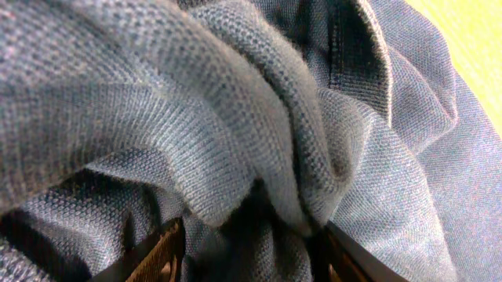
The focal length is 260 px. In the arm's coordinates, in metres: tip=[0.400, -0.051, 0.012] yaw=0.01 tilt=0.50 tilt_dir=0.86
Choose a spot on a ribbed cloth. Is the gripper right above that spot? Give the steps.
Ribbed cloth: pixel (263, 117)
Where the gripper would land: (248, 231)
Error right in the image ≈ -0.004 m
Error up in the image ≈ 0.043 m
Image right, in the arm's axes = (cos(yaw), sin(yaw)) = (cos(0.01), sin(0.01)) = (1.000, 0.010)
Image up, in the arm's axes = (-sin(yaw), cos(yaw)) = (-0.010, 1.000)
Move = error right * image right + error up * image up = -0.004 * (1.000, 0.010) + 0.043 * (-0.010, 1.000) = (-0.004, 0.043) m
Goal = tip + move = (0.400, -0.051) + (-0.004, 0.043) = (0.396, -0.008) m
Distance to move = sqrt((-0.004)^2 + 0.043^2) = 0.043 m
Lined up (within 0.02 m)? 0.043 >= 0.02, so no
